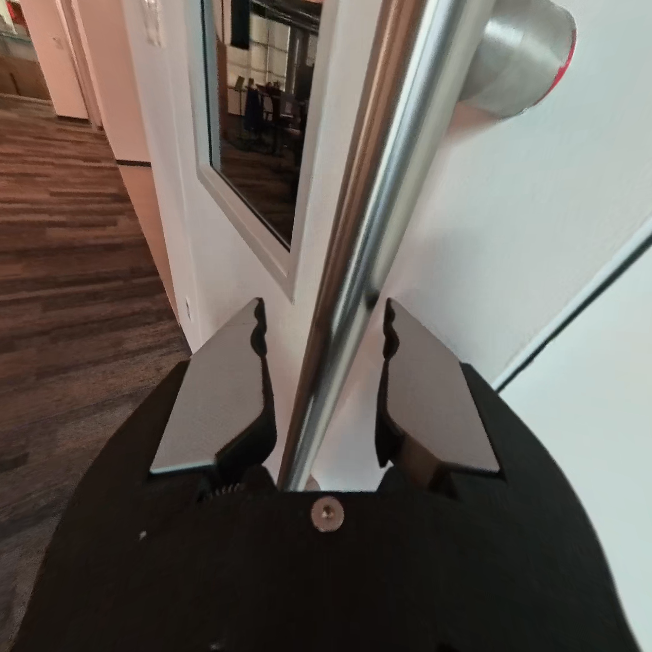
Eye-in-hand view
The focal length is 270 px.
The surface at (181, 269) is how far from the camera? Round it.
around 1.2m

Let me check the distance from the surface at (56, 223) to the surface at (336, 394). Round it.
around 3.4m

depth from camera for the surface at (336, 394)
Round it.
around 0.2m

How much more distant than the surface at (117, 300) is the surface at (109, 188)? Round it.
around 1.3m

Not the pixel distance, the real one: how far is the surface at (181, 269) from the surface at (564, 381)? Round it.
around 1.3m

